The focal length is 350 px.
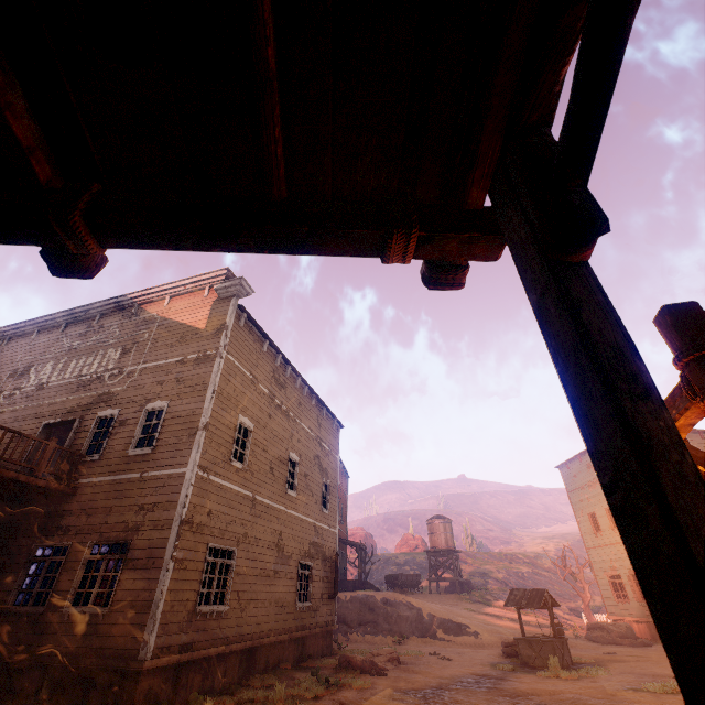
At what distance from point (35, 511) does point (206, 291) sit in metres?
8.80

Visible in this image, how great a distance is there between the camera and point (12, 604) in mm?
9156

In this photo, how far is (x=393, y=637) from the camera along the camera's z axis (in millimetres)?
19750

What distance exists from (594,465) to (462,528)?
88.5 m

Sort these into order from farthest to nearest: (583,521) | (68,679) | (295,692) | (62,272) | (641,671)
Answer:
(583,521)
(641,671)
(295,692)
(68,679)
(62,272)

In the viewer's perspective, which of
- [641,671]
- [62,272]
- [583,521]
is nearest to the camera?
[62,272]

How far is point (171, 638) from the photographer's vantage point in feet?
26.8

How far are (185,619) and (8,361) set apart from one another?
14.8 meters

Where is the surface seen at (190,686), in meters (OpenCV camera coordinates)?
(-3.94, 8.11, 8.55)

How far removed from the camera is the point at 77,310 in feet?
52.0

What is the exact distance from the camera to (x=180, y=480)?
9617mm

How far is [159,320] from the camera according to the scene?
14078mm

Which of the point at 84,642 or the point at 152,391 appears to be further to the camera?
the point at 152,391

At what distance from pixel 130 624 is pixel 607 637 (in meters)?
24.2

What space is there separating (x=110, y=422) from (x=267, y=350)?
20.5 ft

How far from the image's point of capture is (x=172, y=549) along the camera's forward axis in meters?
8.59

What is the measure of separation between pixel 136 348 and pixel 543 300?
15238mm

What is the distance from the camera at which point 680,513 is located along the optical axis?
0.70 m

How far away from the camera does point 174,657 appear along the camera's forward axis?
8.04 m

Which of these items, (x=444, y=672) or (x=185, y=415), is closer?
(x=185, y=415)

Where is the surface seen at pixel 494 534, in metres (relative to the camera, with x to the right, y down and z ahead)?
(30.12, 38.79, 75.00)

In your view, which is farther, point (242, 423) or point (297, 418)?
point (297, 418)

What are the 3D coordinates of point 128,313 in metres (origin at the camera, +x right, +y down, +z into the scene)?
(-9.55, -1.67, 15.02)
